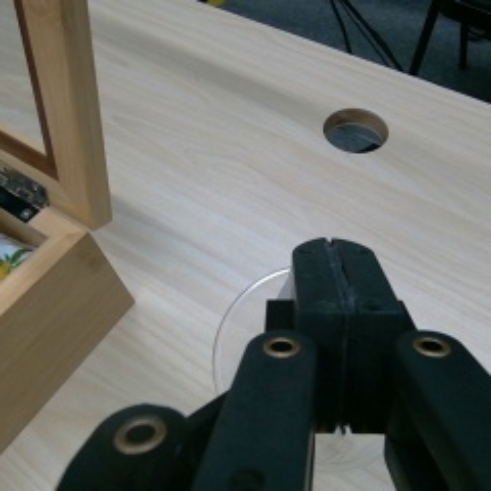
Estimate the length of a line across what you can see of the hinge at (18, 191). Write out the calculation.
True size ≈ 1.8 cm
Edges: (7, 209), (28, 178)
Apparent size = sqrt((28 - 7)^2 + (209 - 178)^2) = 37 px
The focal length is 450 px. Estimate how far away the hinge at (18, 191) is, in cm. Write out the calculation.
Distance from the camera = focal length * true size / apparent size = 450 * 1.8 / 37 = 21.9 cm
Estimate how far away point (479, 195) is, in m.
0.308
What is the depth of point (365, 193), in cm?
30.9
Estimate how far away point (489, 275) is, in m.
0.273
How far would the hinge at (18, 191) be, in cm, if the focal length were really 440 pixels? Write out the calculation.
Distance from the camera = focal length * true size / apparent size = 440 * 1.8 / 37 = 21.4 cm
